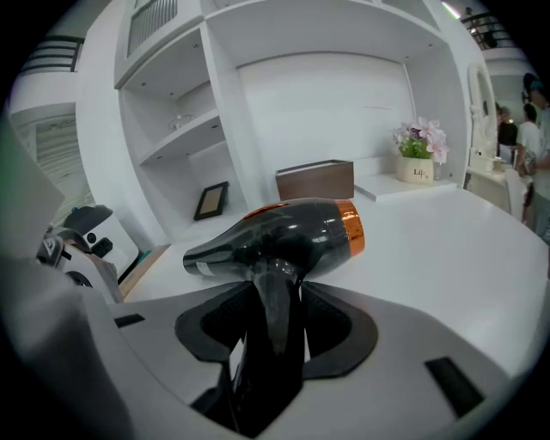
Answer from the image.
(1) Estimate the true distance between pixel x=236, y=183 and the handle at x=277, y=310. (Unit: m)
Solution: Approx. 0.48 m
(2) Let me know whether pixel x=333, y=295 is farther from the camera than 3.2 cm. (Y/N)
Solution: Y
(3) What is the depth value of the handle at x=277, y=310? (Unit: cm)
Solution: Approx. 9 cm
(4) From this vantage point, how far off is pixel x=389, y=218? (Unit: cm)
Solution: Approx. 21 cm
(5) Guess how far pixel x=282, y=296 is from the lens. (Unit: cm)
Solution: Approx. 9 cm
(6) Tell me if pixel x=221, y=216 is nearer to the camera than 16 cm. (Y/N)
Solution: N
